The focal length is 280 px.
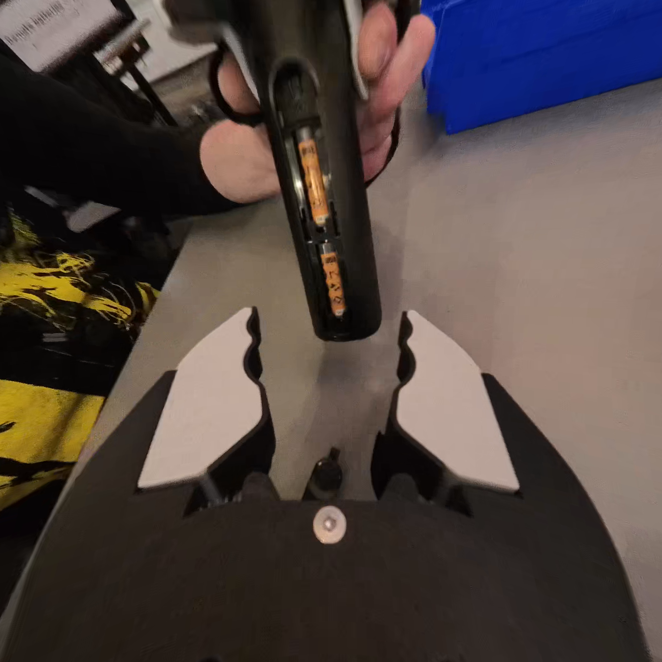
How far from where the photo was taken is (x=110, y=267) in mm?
331

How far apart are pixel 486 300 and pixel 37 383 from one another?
37.5 cm

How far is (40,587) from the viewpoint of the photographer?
0.04 meters

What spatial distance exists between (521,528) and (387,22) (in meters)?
0.18

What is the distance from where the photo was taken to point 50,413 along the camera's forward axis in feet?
0.81

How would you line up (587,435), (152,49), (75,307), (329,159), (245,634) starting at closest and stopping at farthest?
(245,634) → (329,159) → (587,435) → (75,307) → (152,49)

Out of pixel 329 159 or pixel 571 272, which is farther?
pixel 571 272

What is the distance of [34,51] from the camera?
473 millimetres

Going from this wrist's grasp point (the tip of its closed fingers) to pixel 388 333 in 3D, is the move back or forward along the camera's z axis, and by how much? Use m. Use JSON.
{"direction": "forward", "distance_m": 0.064}

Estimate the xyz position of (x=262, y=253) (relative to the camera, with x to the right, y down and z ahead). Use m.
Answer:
(-0.075, -0.084, 0.303)

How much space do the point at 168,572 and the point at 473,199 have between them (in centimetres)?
29.4

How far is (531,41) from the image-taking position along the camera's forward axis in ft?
0.73

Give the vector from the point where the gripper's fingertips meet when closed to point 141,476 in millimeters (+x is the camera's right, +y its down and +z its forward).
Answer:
(-41, 40, -84)

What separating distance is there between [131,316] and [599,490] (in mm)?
418

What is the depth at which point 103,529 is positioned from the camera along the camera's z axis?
0.169ft

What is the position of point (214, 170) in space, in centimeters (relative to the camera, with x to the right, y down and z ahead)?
(-11.8, -16.3, 28.1)

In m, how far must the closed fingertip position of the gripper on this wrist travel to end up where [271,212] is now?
0.24

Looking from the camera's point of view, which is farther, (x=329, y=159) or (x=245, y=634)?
(x=329, y=159)

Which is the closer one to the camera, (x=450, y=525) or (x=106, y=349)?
(x=450, y=525)

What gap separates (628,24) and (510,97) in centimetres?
7.7

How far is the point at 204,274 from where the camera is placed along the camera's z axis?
0.32 metres

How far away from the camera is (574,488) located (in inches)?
2.34

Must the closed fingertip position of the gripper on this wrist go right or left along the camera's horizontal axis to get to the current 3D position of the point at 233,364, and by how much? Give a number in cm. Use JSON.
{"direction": "left", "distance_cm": 3.2}

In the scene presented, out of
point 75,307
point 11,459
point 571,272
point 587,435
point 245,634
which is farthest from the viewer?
point 75,307

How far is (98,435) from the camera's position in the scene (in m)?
0.25

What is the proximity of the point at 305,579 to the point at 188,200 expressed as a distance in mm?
374

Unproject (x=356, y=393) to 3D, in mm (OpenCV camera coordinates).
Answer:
(18, 44, 193)
